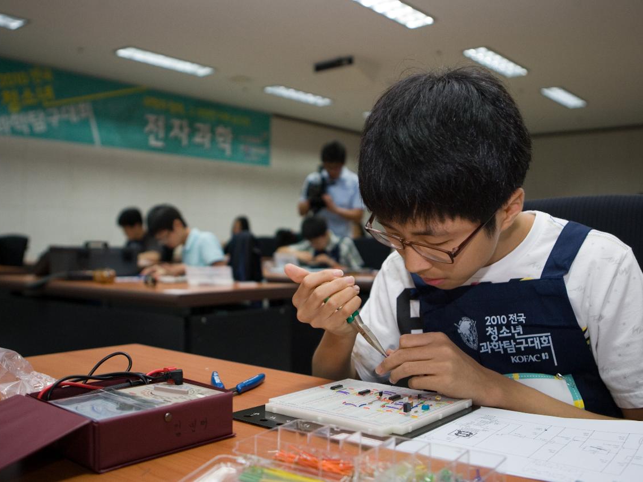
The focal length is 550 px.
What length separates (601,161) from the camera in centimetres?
845

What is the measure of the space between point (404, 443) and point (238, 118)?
702cm

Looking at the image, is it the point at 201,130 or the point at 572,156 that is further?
the point at 572,156

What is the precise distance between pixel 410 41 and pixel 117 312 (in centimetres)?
356

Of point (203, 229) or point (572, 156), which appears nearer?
point (203, 229)

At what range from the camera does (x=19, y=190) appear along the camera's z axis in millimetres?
5471

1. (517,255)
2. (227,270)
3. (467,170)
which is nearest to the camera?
(467,170)

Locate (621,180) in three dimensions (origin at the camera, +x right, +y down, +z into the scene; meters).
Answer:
(4.59, -0.93, 8.31)

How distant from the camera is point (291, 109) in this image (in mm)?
7399

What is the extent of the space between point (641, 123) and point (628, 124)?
17 cm

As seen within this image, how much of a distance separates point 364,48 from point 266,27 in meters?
0.98

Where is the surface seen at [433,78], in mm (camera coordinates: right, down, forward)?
(169, -246, 823)

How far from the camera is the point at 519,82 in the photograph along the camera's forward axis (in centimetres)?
594

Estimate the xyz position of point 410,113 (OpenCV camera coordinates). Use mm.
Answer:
(127, -181, 773)

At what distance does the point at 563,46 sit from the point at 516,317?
4.73 metres

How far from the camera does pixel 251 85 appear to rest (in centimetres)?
619

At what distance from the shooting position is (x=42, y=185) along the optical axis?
18.5 feet

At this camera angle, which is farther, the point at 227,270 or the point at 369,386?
the point at 227,270

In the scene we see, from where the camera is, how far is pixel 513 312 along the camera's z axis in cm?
88

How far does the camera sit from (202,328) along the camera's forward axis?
2374mm

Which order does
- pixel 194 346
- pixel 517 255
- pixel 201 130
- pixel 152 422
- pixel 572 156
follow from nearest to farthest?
pixel 152 422 < pixel 517 255 < pixel 194 346 < pixel 201 130 < pixel 572 156

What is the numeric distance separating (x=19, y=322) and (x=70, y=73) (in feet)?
11.6

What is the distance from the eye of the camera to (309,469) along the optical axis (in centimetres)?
51
